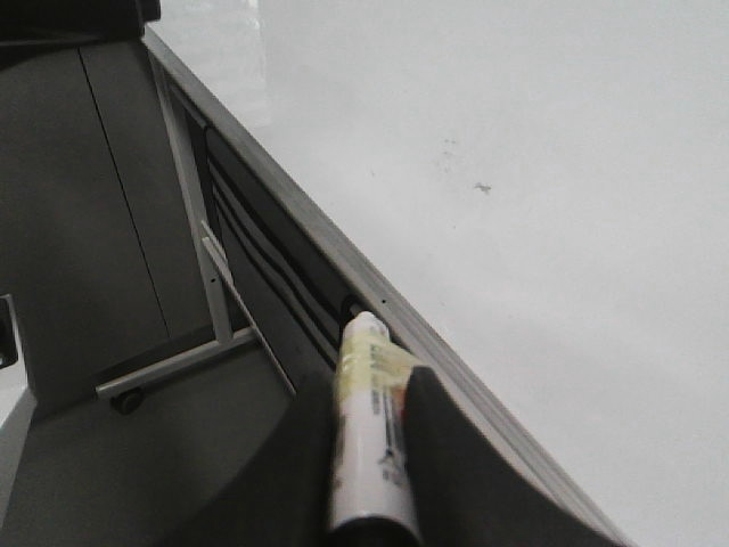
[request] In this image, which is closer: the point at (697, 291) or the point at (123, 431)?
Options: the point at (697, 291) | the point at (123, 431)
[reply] the point at (697, 291)
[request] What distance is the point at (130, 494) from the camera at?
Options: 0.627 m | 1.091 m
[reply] 1.091 m
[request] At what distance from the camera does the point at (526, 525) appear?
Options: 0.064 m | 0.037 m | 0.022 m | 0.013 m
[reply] 0.064 m
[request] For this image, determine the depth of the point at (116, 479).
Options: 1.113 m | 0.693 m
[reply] 1.113 m
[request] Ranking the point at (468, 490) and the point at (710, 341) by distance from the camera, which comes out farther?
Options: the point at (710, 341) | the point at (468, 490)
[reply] the point at (710, 341)
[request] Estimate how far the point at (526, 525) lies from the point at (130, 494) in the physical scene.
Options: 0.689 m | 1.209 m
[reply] 1.209 m
